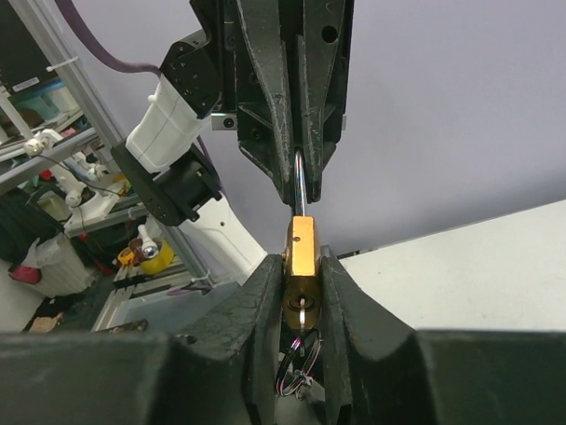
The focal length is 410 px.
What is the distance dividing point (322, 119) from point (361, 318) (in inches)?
4.35

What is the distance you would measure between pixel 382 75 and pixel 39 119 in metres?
2.852

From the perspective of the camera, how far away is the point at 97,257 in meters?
2.587

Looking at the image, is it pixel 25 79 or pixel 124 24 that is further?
pixel 25 79

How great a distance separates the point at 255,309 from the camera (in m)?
0.092

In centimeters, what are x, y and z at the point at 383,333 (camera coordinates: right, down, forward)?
(1.9, 2.3, 7.7)

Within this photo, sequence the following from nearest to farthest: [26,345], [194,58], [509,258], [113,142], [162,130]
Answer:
[26,345], [194,58], [162,130], [509,258], [113,142]

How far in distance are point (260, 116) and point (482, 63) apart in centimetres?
61.9

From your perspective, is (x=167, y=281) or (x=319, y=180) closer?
(x=319, y=180)

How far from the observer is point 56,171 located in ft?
4.843

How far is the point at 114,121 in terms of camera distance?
29.51 inches

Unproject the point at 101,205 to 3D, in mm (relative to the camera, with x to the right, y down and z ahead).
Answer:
(-620, -24, 1423)

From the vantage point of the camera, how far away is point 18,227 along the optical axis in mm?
2399

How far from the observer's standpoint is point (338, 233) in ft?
2.918

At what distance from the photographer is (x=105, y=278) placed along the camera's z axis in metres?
2.718

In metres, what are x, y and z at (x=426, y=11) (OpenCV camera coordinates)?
(0.231, -0.321, 0.631)

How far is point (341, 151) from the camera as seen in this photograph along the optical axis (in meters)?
0.779

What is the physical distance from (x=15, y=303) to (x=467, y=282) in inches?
106.81

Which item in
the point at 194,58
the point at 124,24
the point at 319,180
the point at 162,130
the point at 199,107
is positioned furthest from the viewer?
the point at 124,24

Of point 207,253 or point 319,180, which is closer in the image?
point 319,180

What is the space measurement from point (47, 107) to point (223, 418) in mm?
3337

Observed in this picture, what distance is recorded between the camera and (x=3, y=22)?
0.742 metres

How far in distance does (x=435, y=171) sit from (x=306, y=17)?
67.5cm
